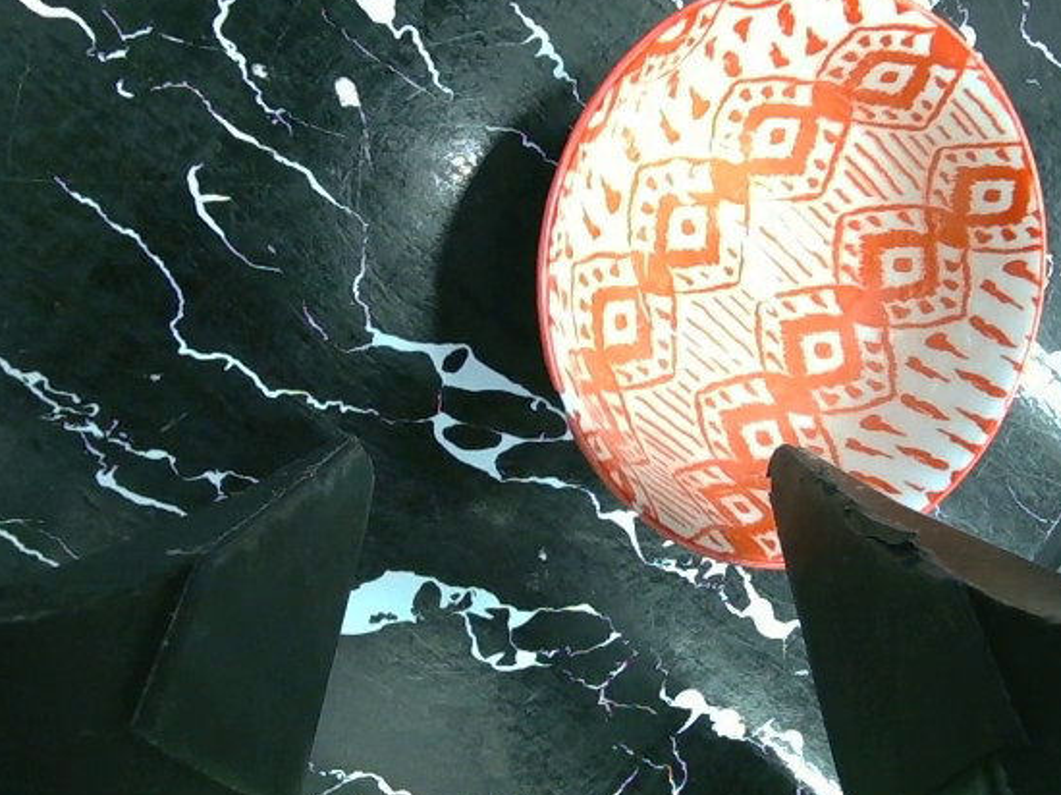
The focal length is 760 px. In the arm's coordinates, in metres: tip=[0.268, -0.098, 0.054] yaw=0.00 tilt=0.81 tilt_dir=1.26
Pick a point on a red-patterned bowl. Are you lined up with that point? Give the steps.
Red-patterned bowl: pixel (793, 253)
Going straight down, the gripper lands at: (573, 463)
Error right in the image ≈ 0.070 m
Error up in the image ≈ 0.045 m
Image right, in the arm's axes = (cos(yaw), sin(yaw)) = (cos(0.00), sin(0.00)) = (1.000, 0.000)
Image up, in the arm's axes = (-sin(yaw), cos(yaw)) = (0.000, 1.000)
Move = error right × image right + error up × image up = 0.070 × (1.000, 0.000) + 0.045 × (0.000, 1.000) = (0.070, 0.045) m
Goal = tip + move = (0.268, -0.098) + (0.070, 0.045) = (0.338, -0.053) m
Distance to move = √(0.070² + 0.045²) = 0.083 m
Lined up (within 0.02 m)? 0.083 ≥ 0.02, so no
